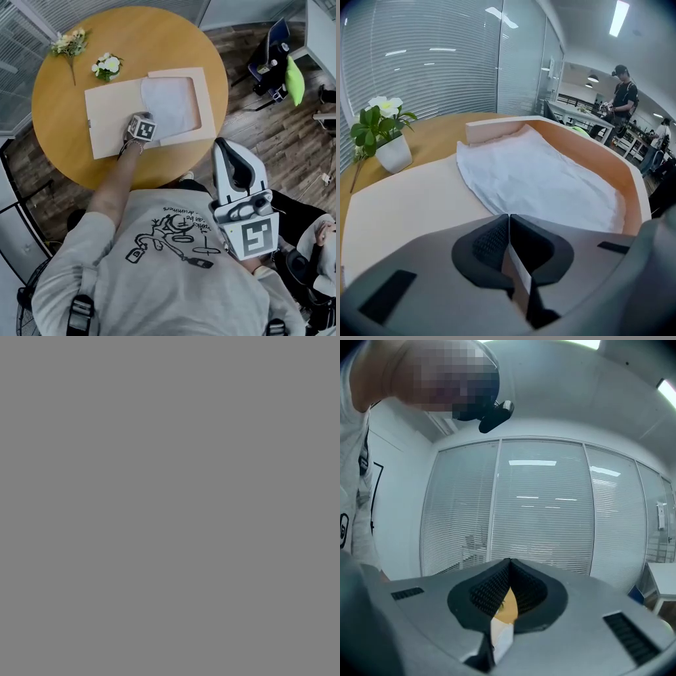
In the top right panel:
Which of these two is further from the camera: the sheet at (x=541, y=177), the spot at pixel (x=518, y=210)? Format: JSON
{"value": "sheet at (x=541, y=177)"}

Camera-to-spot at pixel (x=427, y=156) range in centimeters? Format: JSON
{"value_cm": 17.8}

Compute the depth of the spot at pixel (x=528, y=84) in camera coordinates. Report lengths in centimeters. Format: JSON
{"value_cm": 118.5}

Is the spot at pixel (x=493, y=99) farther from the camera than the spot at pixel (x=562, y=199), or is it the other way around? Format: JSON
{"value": "spot at pixel (x=493, y=99)"}

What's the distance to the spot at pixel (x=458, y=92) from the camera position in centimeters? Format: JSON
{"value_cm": 55.8}

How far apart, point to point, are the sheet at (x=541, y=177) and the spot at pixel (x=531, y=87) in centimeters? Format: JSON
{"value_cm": 176.6}

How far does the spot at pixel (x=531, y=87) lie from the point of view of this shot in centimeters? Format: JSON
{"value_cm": 129.6}

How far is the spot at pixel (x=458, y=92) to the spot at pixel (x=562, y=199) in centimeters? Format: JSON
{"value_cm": 84.2}

